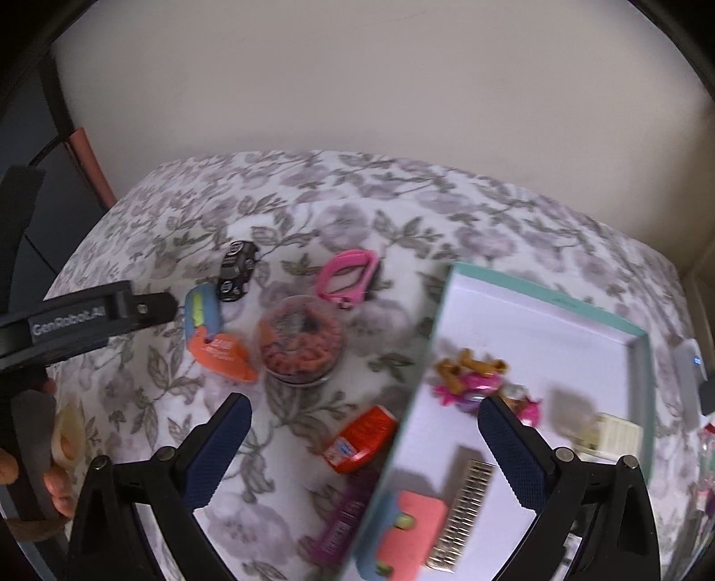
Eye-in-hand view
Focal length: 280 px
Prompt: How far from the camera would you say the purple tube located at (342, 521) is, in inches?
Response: About 5.6 inches.

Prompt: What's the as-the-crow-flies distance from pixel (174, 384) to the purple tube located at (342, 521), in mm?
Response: About 193 millimetres.

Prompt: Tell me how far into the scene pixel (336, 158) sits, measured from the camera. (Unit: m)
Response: About 0.393 metres.

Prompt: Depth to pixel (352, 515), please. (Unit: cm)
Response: About 14.5 centimetres.

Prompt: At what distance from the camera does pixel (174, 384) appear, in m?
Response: About 0.213 metres.

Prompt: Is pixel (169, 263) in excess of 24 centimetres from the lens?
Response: Yes.

